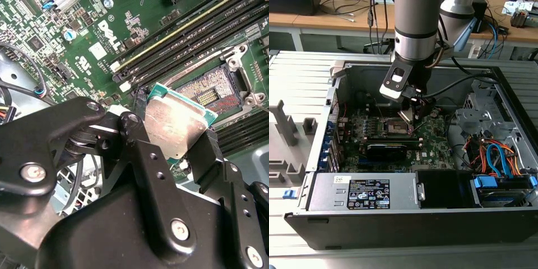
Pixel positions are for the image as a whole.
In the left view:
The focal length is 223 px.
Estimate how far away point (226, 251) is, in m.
0.072
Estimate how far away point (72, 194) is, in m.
0.213
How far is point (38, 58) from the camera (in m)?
0.210
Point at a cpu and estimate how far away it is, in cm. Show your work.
Pixel: (176, 119)
Opposite edges: (148, 97), (196, 140)
Size in pixels = √((196 - 148)² + (140 - 97)²) = 64 px
Real size ≈ 4.3 cm
Distance = focal length · real size / size in pixels = 223 · 4.3 / 64 = 15.0 cm
